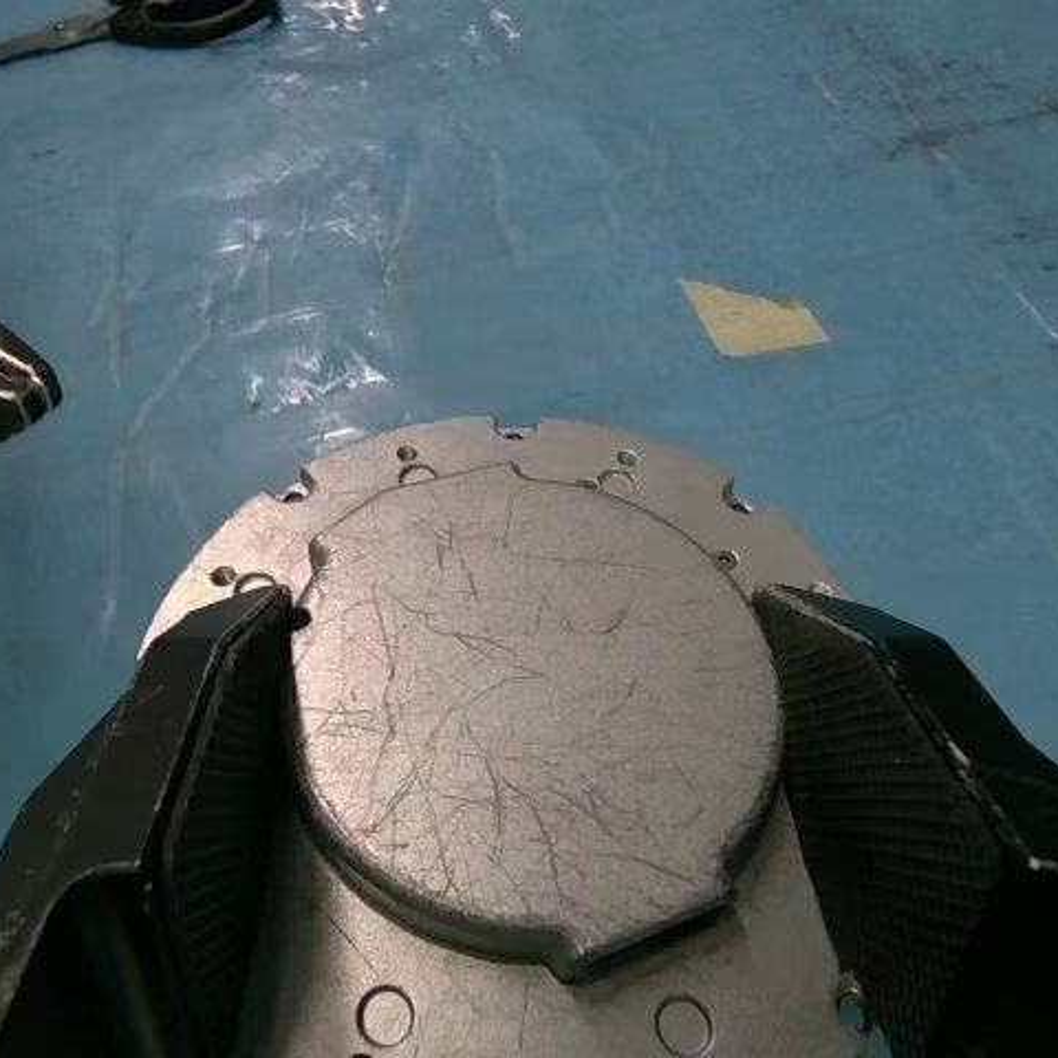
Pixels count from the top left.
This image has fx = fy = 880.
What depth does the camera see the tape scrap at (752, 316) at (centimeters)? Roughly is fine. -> 20 centimeters.
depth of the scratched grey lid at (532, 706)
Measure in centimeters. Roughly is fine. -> That's 9 centimeters.
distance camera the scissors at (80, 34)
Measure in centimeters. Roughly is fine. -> The depth is 31 centimeters.
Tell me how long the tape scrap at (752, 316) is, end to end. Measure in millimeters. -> I'd put the tape scrap at (752, 316) at 29 millimeters.
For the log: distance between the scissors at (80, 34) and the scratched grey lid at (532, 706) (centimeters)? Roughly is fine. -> It comes to 33 centimeters.
